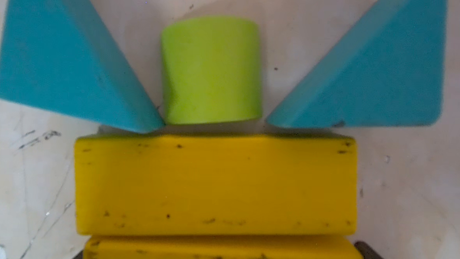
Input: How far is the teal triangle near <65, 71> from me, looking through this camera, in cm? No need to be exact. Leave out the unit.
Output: 7
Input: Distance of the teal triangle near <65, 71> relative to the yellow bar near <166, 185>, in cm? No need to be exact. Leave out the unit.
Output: 4
